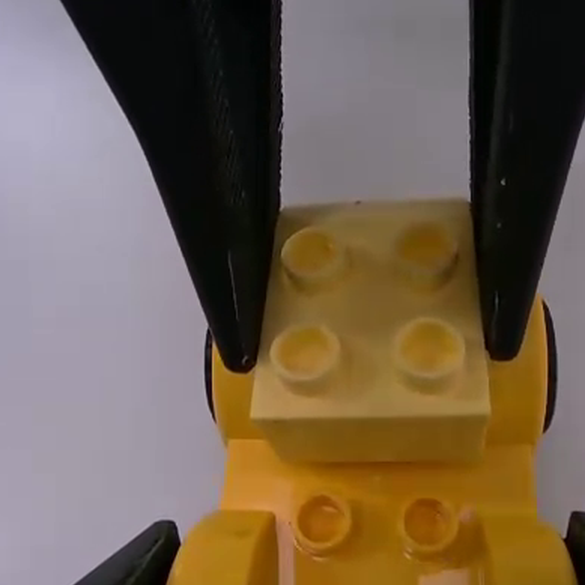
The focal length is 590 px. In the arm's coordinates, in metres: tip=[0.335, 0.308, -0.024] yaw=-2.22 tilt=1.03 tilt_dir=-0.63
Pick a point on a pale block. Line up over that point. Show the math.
Pale block: at (369, 337)
Where the gripper would land: (374, 554)
Offset right in the image ≈ 0.000 m
Offset up in the image ≈ 0.026 m
Image right, in the arm's axes = (cos(yaw), sin(yaw)) = (cos(-2.22), sin(-2.22)) = (-0.605, -0.797)
Image up, in the arm's axes = (-sin(yaw), cos(yaw)) = (0.797, -0.605)
Move = offset right · image right + offset up · image up = 0.000 · (-0.605, -0.797) + 0.026 · (0.797, -0.605) = (0.021, -0.016) m
Target = tip + move = (0.335, 0.308) + (0.021, -0.016) = (0.356, 0.292) m
Distance to move = √(0.021² + (-0.016)²) = 0.026 m
Lined up before moving (within 0.02 m)? 0.026 ≥ 0.02, so no
